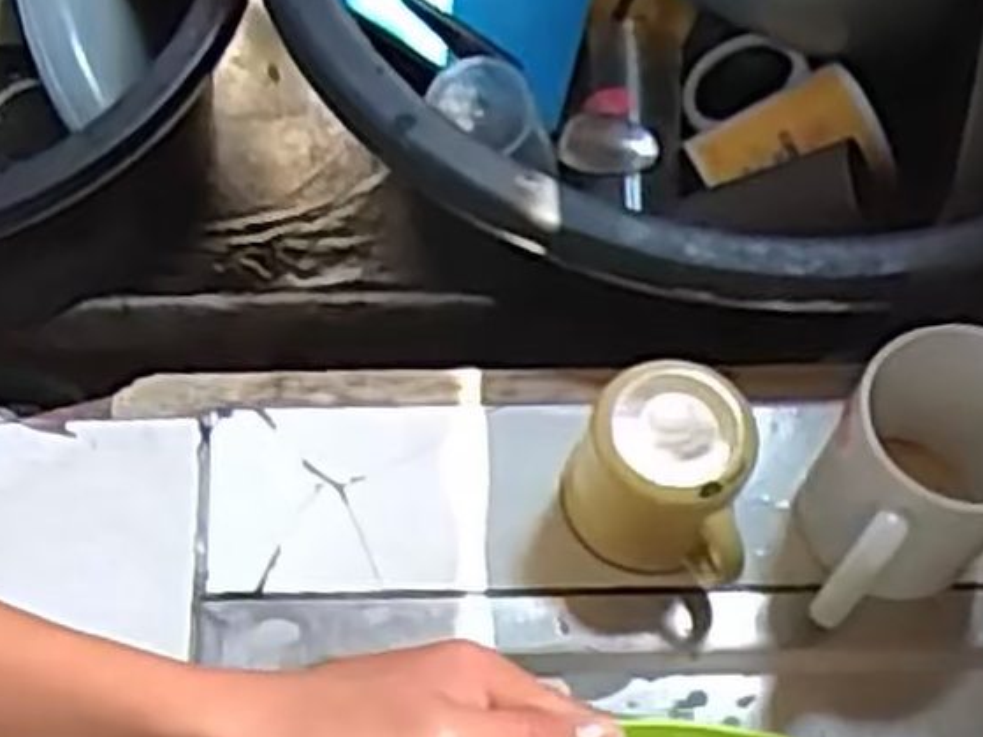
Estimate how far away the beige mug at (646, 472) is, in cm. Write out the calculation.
Endpoints: (662, 359), (660, 580)
Physical size ≈ 9.4 cm
Size in pixels = √((662 − 660)² + (580 − 359)²) = 221 px
Focal length ≈ 1390 px
Distance = focal length × physical size / size in pixels = 1390 × 9.4 / 221 = 59.1 cm
